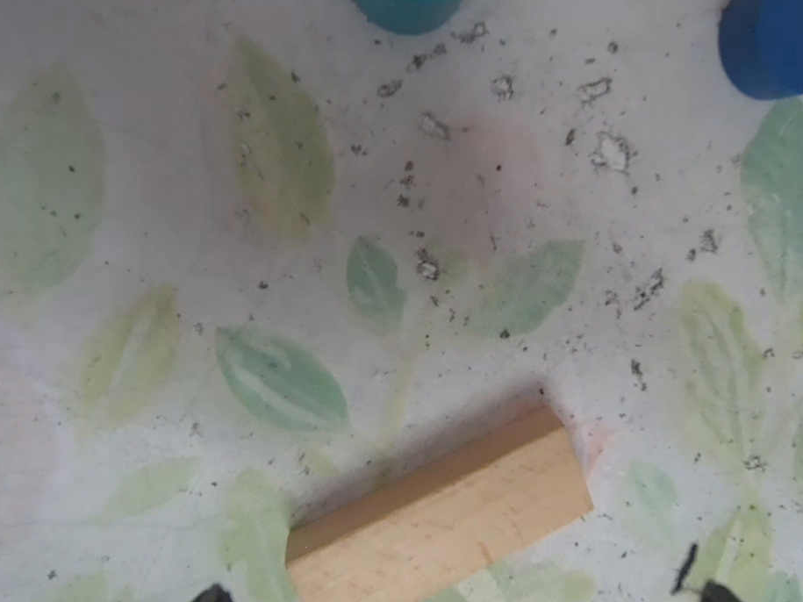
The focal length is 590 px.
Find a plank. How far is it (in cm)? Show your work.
Location: (437, 520)
Edge pixels: (298, 595), (575, 455)
Apparent size = √((575 − 298)² + (595 − 455)²) = 310 px
True size ≈ 7.5 cm
Distance from the camera = focal length × true size ÷ apparent size = 590 × 7.5 ÷ 310 = 14.3 cm
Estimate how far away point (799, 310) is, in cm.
17.6
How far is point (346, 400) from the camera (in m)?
0.152
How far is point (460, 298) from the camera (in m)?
0.154
